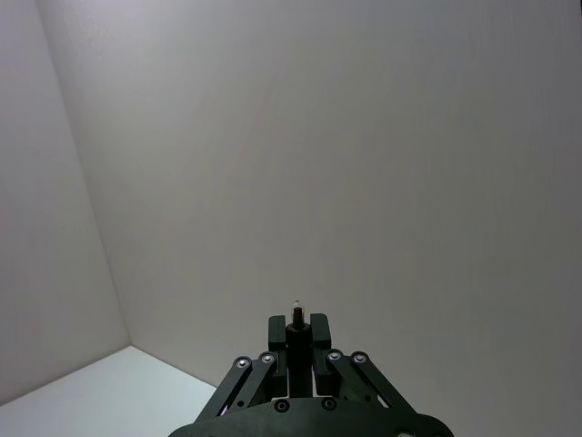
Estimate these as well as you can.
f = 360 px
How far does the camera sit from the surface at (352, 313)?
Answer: 39.6 centimeters.
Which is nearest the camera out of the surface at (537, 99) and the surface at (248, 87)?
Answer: The surface at (537, 99).
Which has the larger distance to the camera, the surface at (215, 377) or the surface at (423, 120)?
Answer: The surface at (215, 377).
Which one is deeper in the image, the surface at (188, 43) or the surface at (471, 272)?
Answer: The surface at (188, 43).
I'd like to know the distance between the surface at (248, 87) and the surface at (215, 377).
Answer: 48.4 centimeters.
